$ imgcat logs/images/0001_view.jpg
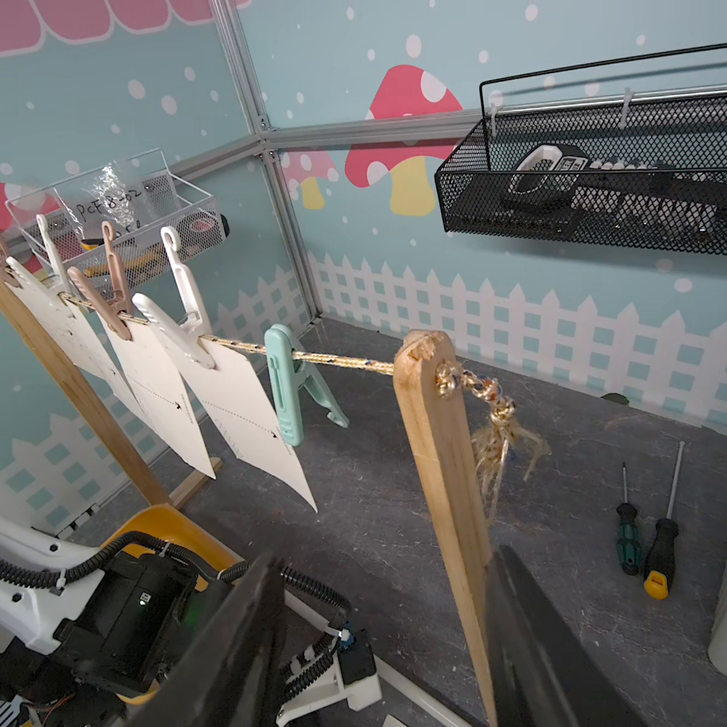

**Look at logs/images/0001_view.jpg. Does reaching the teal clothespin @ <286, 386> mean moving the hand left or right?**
Left

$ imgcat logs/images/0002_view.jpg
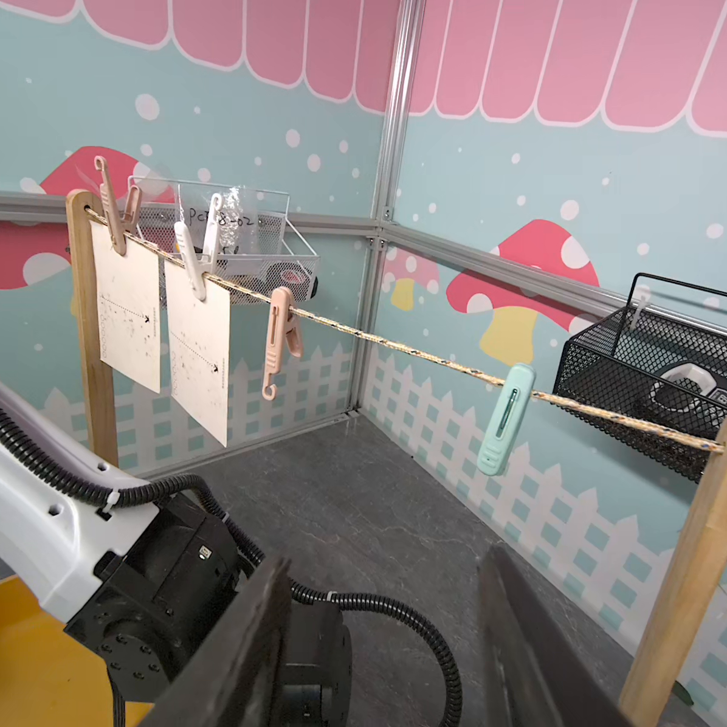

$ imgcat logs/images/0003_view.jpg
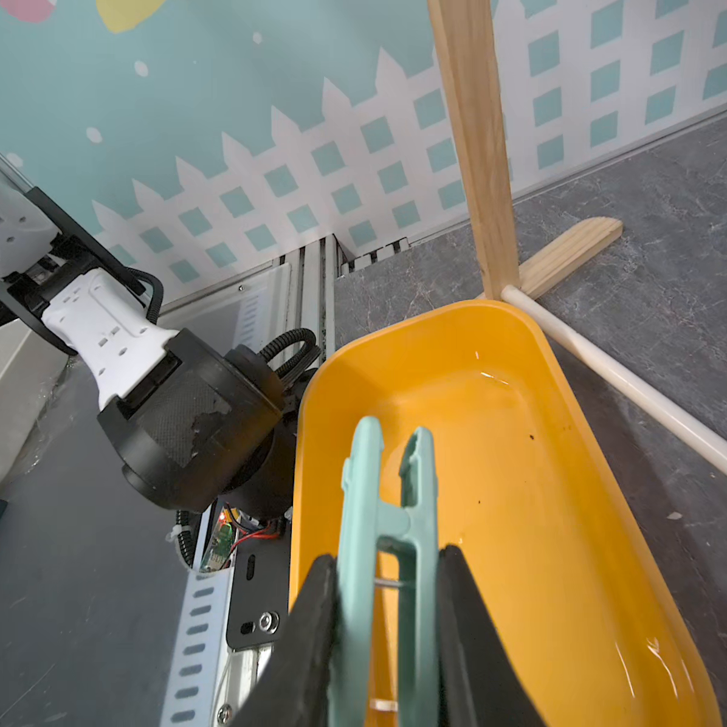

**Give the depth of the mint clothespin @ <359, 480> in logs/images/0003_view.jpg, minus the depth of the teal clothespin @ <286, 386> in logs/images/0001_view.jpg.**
-0.105m

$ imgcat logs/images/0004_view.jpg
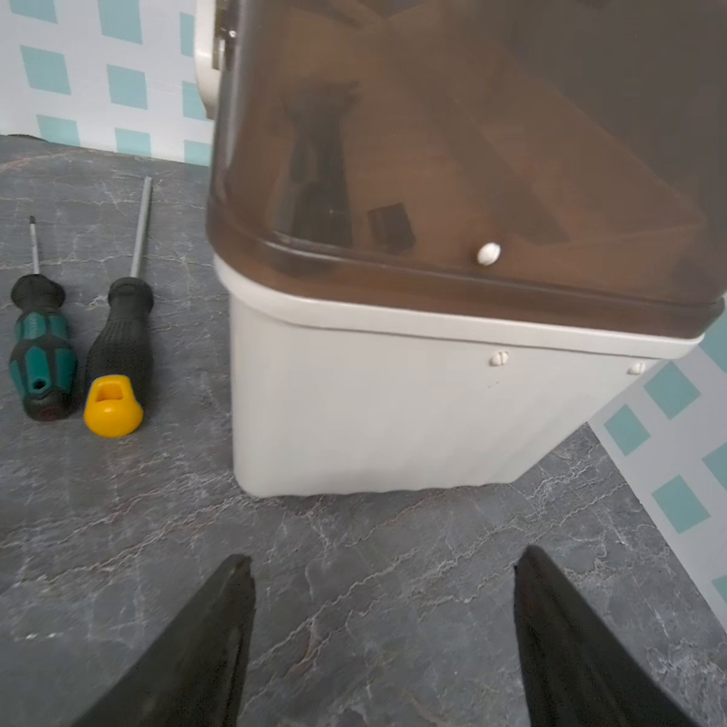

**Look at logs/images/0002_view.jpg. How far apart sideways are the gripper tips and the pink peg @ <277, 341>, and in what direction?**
0.075m left

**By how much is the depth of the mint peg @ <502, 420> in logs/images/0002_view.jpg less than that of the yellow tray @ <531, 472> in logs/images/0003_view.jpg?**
0.040m

